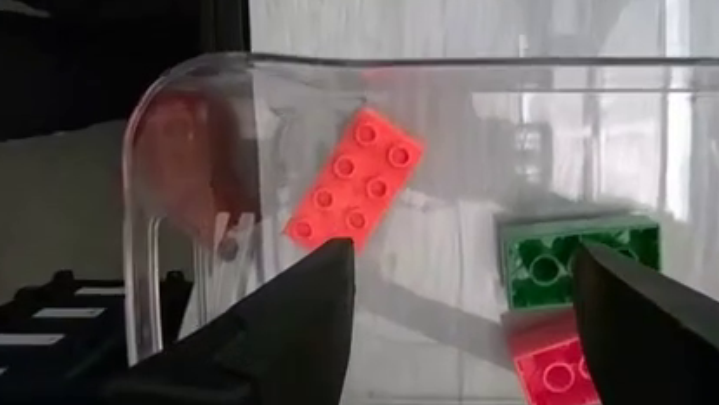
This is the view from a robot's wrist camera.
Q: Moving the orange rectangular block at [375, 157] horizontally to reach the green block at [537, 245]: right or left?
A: Right.
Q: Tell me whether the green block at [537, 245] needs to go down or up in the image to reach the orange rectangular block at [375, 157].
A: Up.
